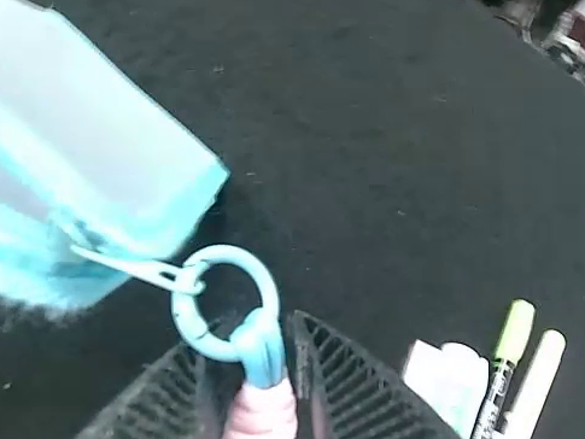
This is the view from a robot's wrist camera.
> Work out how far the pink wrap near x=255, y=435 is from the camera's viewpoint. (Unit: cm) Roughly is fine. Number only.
13
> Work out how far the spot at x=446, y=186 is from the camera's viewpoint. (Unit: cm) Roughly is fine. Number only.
32
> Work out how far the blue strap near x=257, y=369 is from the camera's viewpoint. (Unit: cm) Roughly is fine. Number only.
12
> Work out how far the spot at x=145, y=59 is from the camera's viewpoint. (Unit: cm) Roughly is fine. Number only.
30
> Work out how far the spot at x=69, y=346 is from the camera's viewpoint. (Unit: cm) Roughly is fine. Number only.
24
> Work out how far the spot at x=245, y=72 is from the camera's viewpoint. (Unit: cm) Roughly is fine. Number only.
32
